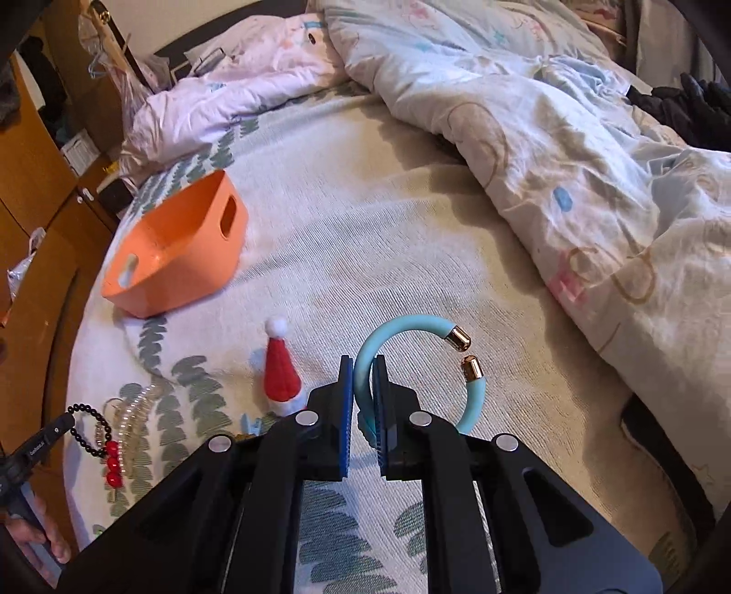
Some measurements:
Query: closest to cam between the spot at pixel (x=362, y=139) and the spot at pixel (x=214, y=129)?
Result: the spot at pixel (x=362, y=139)
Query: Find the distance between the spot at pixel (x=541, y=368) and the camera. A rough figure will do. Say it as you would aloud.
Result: sixteen centimetres
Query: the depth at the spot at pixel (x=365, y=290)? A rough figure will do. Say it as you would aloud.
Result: twenty-two centimetres
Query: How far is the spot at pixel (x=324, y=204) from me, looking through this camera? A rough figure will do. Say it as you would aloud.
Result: thirty centimetres
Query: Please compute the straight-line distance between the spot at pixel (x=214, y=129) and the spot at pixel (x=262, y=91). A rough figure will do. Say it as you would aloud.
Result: fifteen centimetres
